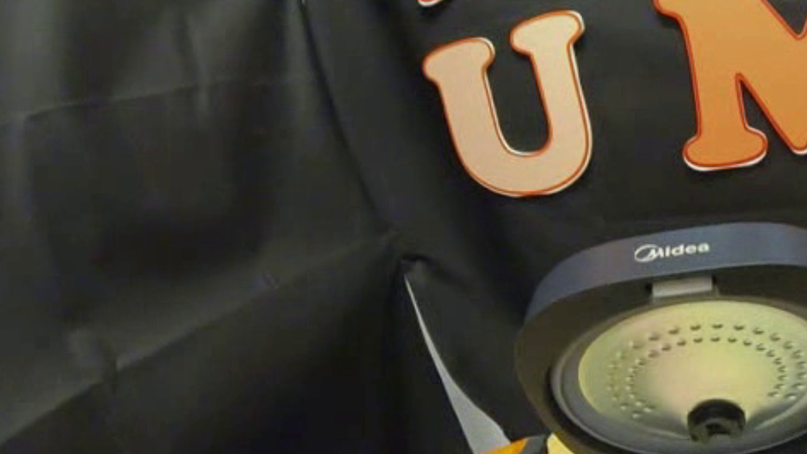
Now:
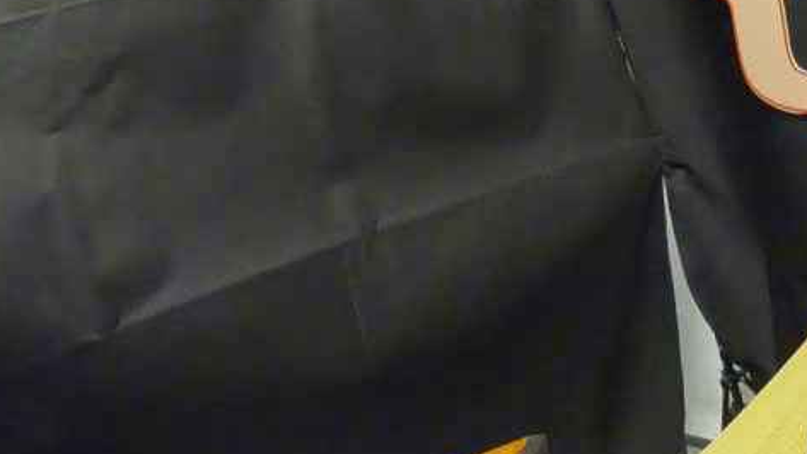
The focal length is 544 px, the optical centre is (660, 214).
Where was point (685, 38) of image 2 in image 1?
[407, 121]
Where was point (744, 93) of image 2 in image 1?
[464, 178]
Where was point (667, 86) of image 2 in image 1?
[389, 174]
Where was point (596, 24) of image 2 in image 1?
[313, 117]
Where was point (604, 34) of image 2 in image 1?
[323, 127]
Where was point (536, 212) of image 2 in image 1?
[265, 329]
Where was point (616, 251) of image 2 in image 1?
[363, 351]
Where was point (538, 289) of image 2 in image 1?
[285, 404]
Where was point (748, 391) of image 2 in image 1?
out of view
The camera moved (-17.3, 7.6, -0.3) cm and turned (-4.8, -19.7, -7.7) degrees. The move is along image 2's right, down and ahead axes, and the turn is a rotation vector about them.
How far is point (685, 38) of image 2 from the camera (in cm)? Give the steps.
Same point in image 1: (407, 121)
Lens distortion: too large to triangulate
Depth by eye ≈ 108.1 cm
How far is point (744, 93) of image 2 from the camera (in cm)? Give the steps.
Same point in image 1: (464, 178)
Lens distortion: too large to triangulate
Depth by eye ≈ 106.5 cm
